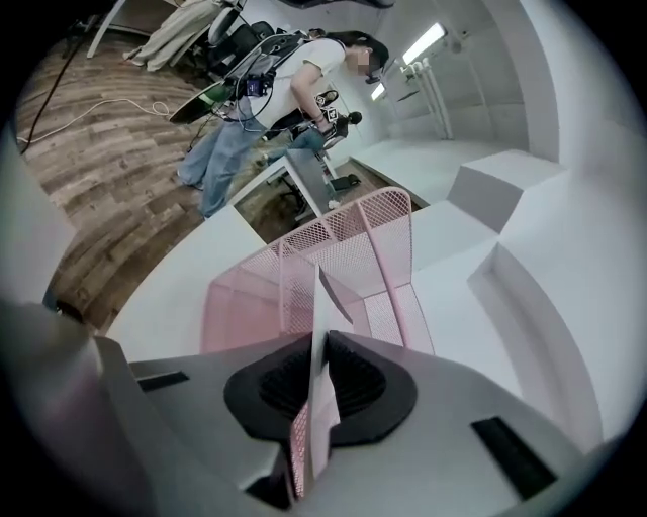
Prompt: How far does pixel x=206, y=236 lie from the point of view of this shot?
Response: 23.3 centimeters

Prompt: Let me know the depth of pixel x=430, y=138.
Response: 211.6 centimeters

Prompt: What's the z-distance of pixel x=306, y=177 from the camera?
Response: 105.2 centimeters

Prompt: How far away does pixel x=424, y=288 sit from the point where this was shot?
Response: 56.4 centimeters

Prompt: Could you estimate how far pixel x=195, y=220 is from the camera?
Response: 89.5 centimeters

Prompt: Guess how far pixel x=369, y=133 is from the lens.
Response: 442.3 centimeters

Prompt: What depth would a depth sensor at the camera report for pixel x=385, y=148?
Response: 299.6 centimeters

